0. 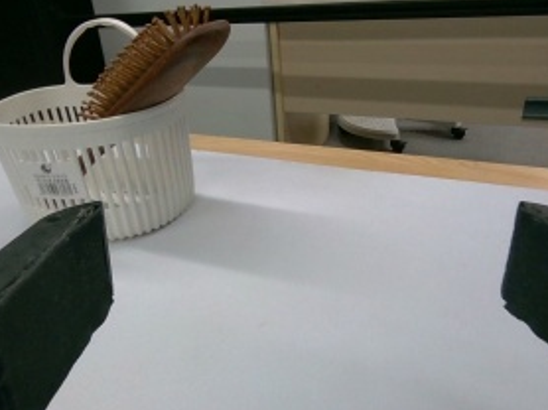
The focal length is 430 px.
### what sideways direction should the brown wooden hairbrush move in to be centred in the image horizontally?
right

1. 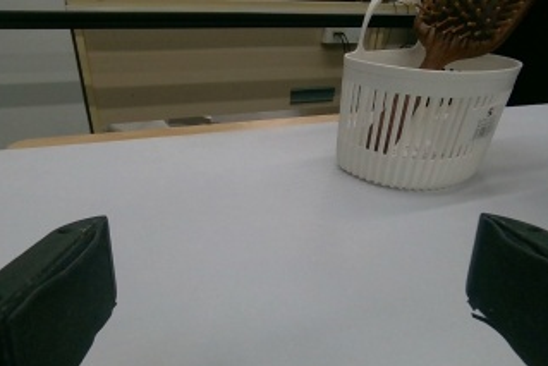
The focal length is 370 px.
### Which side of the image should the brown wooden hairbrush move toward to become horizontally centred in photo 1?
left

